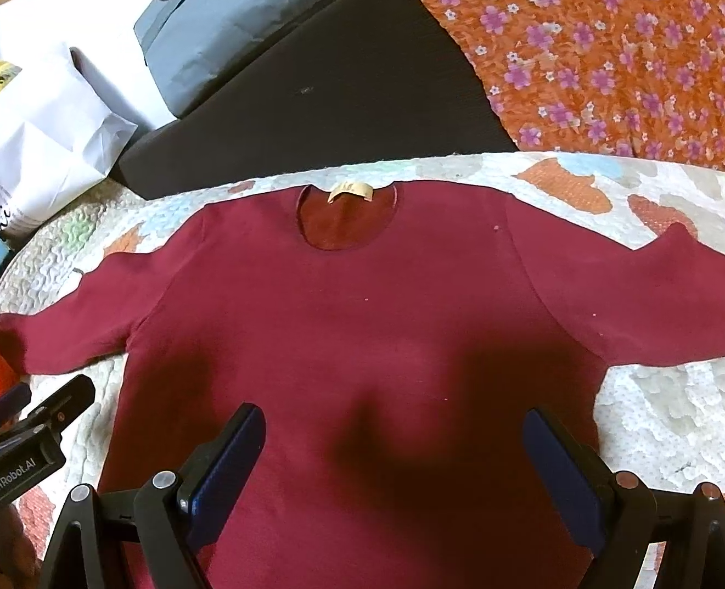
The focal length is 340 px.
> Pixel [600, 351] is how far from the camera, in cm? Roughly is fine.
approx. 17 centimeters
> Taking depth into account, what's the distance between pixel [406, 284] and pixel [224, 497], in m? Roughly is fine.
approx. 0.20 meters
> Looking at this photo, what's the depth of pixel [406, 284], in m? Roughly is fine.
approx. 0.25 meters
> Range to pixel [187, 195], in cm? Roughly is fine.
approx. 45 centimeters
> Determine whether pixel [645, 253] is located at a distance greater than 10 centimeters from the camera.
yes
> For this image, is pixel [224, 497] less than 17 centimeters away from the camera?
yes
